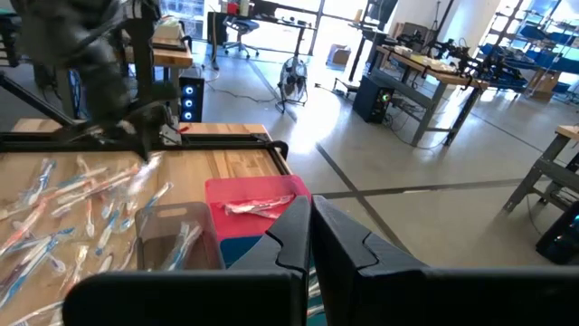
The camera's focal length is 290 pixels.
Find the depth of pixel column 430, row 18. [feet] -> Around 12.7 feet
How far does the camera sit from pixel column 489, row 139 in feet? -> Around 13.2 feet
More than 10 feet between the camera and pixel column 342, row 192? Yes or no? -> No
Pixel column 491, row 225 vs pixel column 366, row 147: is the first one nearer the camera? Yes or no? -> Yes
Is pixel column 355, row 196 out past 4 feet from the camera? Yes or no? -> Yes
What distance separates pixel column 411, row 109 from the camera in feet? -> Around 10.9 feet
